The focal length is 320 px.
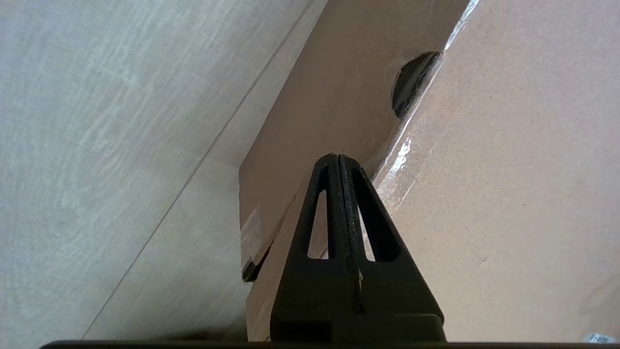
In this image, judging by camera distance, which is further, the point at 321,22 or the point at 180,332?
the point at 180,332

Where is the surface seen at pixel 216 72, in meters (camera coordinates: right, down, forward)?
(-0.079, -0.089, 0.264)

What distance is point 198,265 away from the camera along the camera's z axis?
38.3 centimetres

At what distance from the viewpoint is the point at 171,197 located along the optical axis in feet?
1.058

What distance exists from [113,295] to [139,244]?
0.092 m

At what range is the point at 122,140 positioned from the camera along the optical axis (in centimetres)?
27.8

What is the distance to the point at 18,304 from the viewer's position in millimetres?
354

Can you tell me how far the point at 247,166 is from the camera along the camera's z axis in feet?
0.973

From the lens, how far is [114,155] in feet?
0.933

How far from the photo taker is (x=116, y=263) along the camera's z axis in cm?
35.3

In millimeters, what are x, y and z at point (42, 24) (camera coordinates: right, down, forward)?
(-189, -109, 219)

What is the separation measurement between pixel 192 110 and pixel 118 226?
0.154 meters

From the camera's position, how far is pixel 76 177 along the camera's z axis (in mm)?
288

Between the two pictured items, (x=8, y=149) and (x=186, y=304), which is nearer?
(x=8, y=149)

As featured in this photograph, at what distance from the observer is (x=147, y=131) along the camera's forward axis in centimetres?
27.9

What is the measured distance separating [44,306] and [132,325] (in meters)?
0.102

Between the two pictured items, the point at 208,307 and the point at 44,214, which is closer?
the point at 44,214

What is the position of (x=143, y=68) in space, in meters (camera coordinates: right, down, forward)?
(-0.134, -0.088, 0.250)

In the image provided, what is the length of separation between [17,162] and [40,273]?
0.141 metres

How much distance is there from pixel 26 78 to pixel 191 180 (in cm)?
14.7

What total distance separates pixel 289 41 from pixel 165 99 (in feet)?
0.381
